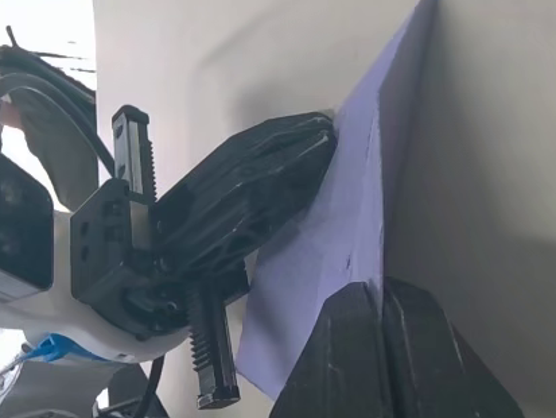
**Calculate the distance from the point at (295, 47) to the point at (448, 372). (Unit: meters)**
Around 0.148 metres, point to point.

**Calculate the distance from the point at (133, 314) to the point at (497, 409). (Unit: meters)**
Around 0.154 metres, point to point.

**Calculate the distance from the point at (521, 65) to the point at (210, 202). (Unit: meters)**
Around 0.096 metres, point to point.

